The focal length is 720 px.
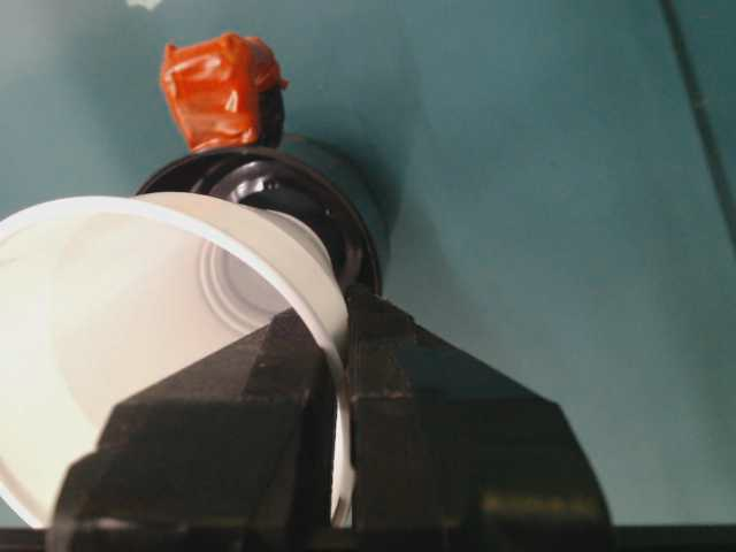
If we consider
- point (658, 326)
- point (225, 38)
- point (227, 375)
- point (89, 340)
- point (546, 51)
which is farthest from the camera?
point (658, 326)

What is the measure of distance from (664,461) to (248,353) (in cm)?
22.6

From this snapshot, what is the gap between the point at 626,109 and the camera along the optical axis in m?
0.234

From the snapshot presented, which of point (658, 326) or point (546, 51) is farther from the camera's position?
point (658, 326)

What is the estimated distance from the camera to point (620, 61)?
0.229m

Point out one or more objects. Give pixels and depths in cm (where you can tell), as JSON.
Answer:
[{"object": "holder", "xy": [332, 207]}, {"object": "cup wall", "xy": [115, 323], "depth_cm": 14.9}]

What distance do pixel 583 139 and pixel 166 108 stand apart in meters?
0.140

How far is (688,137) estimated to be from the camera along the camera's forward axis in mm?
235

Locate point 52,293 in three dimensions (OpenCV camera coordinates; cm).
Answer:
(-6.3, -0.3, 13.7)

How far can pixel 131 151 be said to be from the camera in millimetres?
246

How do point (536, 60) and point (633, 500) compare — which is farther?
point (633, 500)

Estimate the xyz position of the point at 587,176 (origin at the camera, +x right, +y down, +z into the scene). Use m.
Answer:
(0.068, -0.045, 0.241)

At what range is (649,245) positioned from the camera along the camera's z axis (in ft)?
0.809

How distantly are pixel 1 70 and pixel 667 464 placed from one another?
276 millimetres

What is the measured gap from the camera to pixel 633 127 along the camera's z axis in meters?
0.235

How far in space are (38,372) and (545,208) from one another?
169 millimetres

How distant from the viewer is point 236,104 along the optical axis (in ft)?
0.561

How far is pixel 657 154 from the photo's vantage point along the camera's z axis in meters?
0.237
